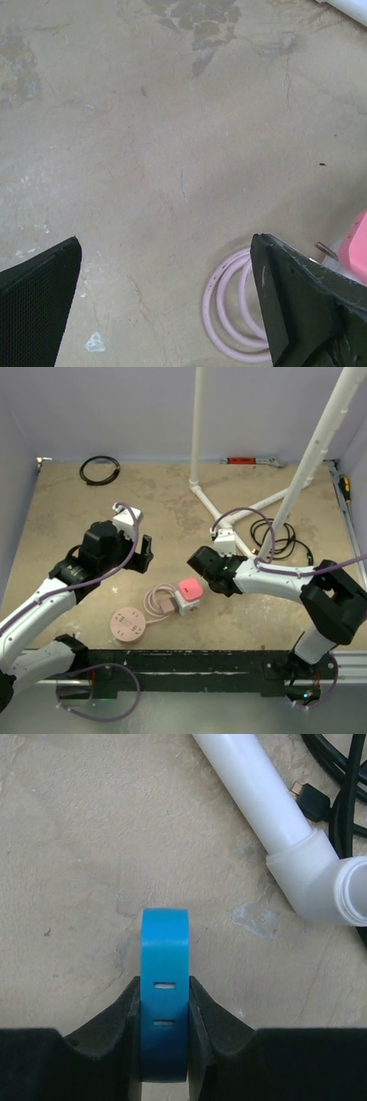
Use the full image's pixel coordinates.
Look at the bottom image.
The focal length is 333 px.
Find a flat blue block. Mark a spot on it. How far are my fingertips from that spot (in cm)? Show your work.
Where the fingertips would meet: pixel (165, 981), depth ≈ 14.8 cm
Flat blue block: pixel (164, 936), depth ≈ 11.2 cm
Ahead = object depth − fingertip depth = 11.2 − 14.8 = -3.6 cm
Right of the fingertips ≈ 0.0 cm
Down from the fingertips ≈ -2.1 cm
Straight-line distance = √(ahead² + right² + down²) = √((-3.6)² + 0.0² + (-2.1)²) = 4.2 cm
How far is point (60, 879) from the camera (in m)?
0.169
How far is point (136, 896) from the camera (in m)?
0.179
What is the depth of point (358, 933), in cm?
21.3
